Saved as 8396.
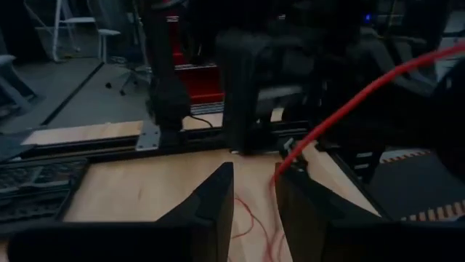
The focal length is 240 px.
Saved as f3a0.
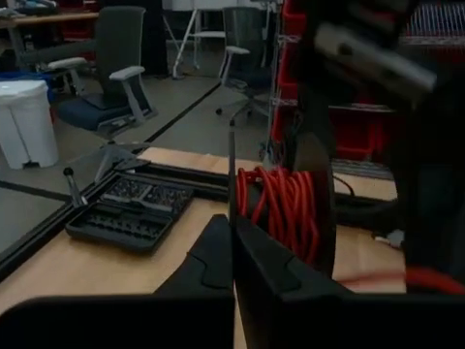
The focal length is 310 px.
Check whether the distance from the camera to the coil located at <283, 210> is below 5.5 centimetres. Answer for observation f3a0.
Nope.
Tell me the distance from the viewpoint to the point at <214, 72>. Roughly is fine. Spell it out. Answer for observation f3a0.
Four hundred seventy-six centimetres.
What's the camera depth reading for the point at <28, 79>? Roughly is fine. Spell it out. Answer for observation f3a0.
Two hundred thirty-nine centimetres.
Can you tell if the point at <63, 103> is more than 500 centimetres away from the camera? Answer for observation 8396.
Nope.
